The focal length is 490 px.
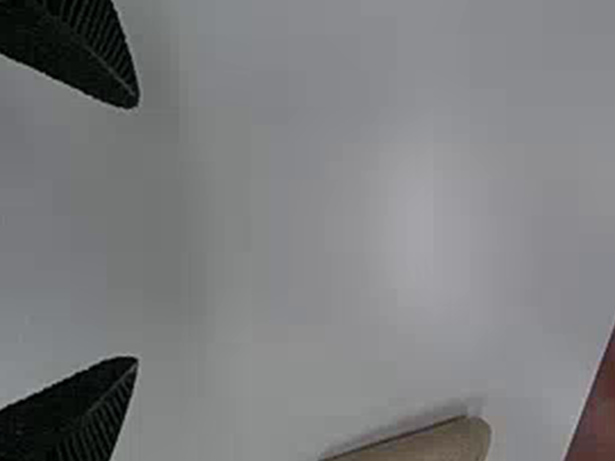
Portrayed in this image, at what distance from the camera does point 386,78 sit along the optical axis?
0.27 m

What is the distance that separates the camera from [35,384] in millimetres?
264

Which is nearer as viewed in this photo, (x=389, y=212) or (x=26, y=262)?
(x=26, y=262)

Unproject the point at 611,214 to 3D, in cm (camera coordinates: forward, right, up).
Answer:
(42.8, 27.5, 1.4)

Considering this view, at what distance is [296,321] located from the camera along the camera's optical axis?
0.32 metres

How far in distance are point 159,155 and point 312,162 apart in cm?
8.1

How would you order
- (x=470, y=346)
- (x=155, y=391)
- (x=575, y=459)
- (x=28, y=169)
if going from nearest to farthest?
(x=28, y=169), (x=155, y=391), (x=470, y=346), (x=575, y=459)

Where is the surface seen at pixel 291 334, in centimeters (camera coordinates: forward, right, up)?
(32.6, -1.0, -6.9)

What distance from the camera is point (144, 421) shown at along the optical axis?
306mm

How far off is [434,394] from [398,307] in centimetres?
12.4

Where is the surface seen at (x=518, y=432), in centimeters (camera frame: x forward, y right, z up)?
(54.4, 24.0, -23.0)

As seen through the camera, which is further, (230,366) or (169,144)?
(230,366)

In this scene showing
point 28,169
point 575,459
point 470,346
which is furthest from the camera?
point 575,459

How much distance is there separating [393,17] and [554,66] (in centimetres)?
13.6

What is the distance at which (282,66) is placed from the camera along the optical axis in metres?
0.24

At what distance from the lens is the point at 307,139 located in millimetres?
267

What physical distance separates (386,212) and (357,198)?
0.087 ft

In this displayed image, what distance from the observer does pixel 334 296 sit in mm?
328

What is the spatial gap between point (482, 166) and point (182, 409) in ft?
0.83

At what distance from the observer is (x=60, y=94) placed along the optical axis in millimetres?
210

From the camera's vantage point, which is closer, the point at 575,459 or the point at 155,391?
the point at 155,391

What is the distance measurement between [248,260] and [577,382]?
0.47 meters

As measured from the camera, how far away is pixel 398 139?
0.29 metres
